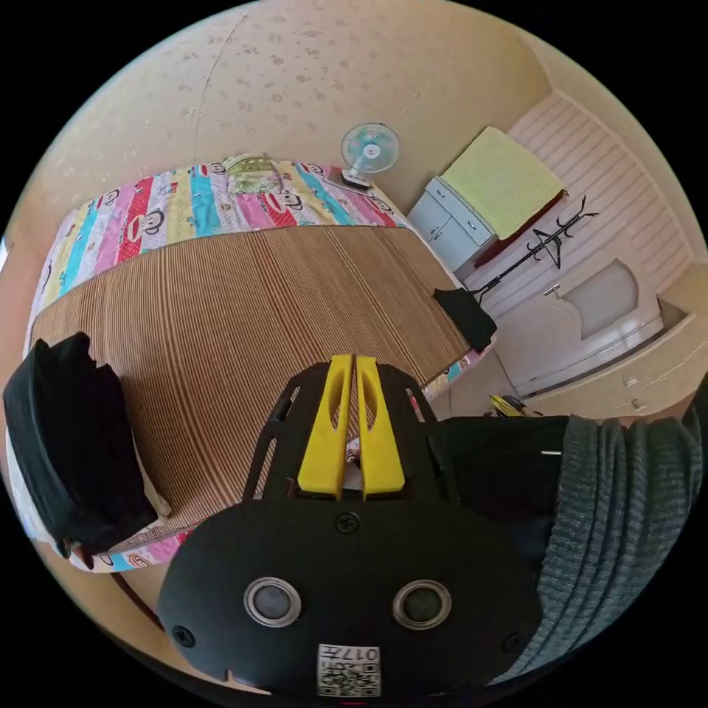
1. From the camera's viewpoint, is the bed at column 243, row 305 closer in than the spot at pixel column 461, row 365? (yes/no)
yes
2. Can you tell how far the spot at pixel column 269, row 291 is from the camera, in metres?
0.904 m
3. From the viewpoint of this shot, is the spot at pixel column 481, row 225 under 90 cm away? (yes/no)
no
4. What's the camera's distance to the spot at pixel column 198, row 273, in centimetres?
76.5 cm
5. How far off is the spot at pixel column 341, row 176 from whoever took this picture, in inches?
62.8 in
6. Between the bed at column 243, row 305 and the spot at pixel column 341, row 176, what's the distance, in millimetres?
1830 mm
